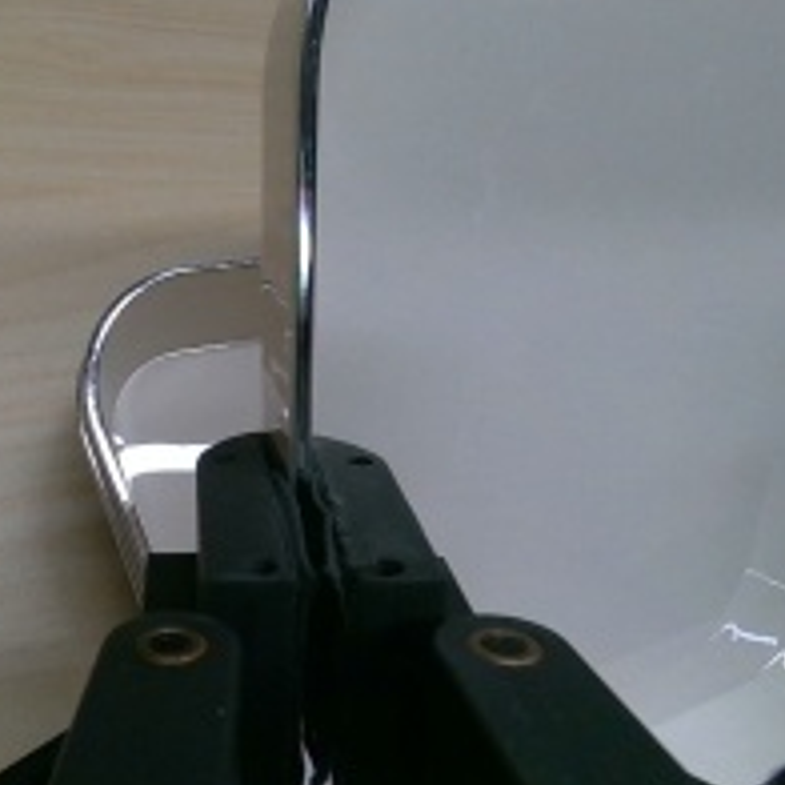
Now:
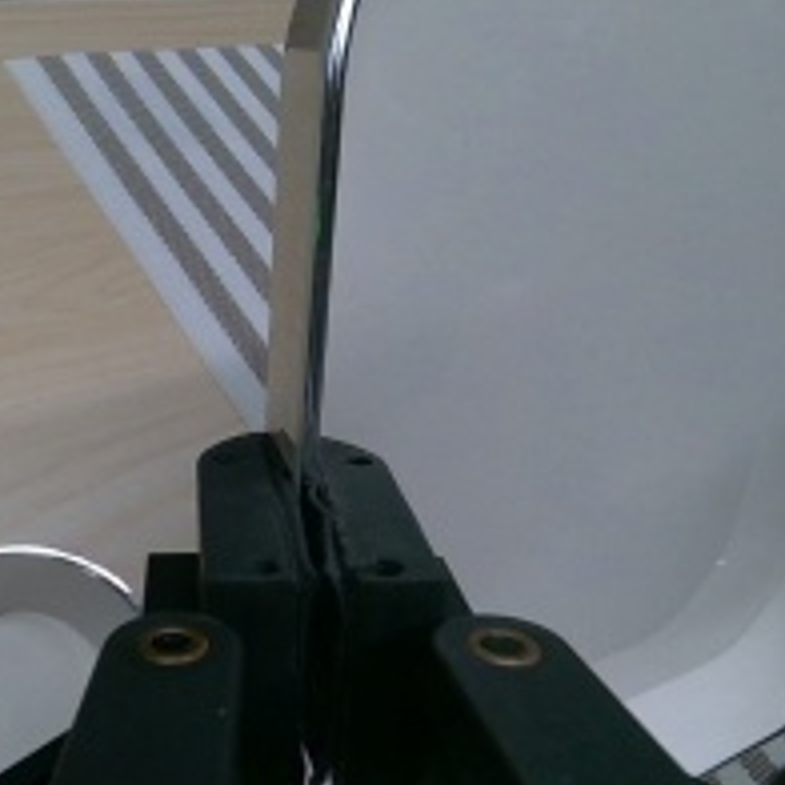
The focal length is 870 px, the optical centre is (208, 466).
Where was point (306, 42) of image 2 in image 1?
moved
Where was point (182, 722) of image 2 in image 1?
on the gripper
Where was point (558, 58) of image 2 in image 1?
out of view
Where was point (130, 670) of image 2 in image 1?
on the gripper
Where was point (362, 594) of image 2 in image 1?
on the gripper
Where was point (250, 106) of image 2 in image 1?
out of view
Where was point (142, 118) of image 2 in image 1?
out of view
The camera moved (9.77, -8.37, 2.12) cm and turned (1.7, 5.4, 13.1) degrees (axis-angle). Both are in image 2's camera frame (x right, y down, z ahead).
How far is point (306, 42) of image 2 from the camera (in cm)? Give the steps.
Same point in image 1: it moved, so can't triangulate
Estimated depth ≈ 8.8 cm
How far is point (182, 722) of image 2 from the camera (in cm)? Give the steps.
Same point in image 1: it moves with the camera, so can't triangulate
Estimated depth ≈ 6.2 cm
